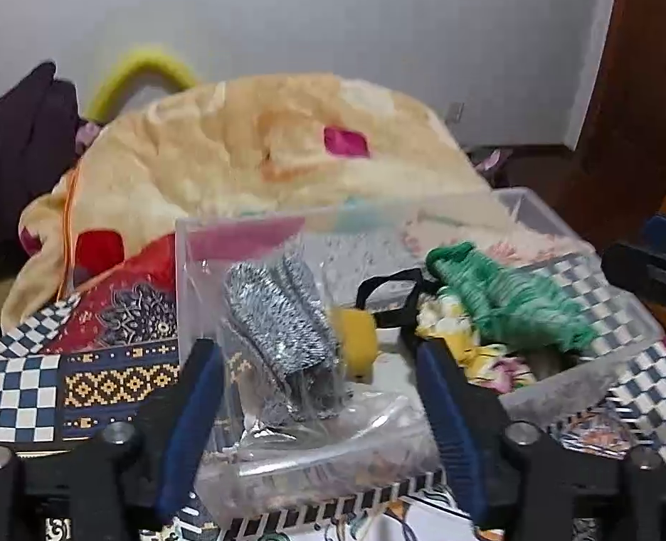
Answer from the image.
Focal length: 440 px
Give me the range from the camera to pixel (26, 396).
Depth: 22.6 cm.
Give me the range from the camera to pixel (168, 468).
Depth: 7.2 cm.
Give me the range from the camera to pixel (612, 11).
Depth: 161.2 cm.
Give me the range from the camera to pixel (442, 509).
Depth: 20.3 cm.
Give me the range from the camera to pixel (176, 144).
Depth: 67.8 cm.
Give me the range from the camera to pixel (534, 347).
Depth: 22.1 cm.
